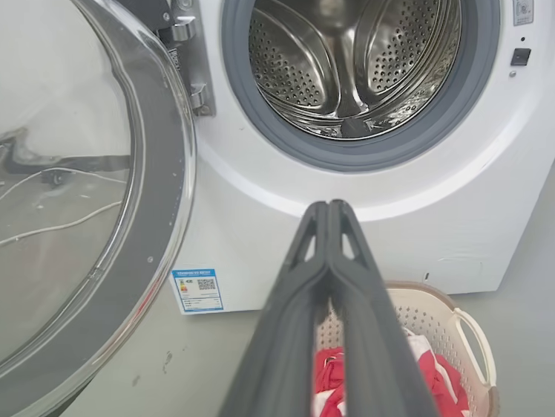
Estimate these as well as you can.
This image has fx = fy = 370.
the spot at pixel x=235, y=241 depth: 59.3 cm
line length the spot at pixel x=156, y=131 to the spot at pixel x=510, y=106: 44.9 cm
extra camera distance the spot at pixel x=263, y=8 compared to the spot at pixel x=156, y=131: 38.3 cm
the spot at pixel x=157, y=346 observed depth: 69.8 cm
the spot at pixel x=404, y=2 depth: 68.7 cm
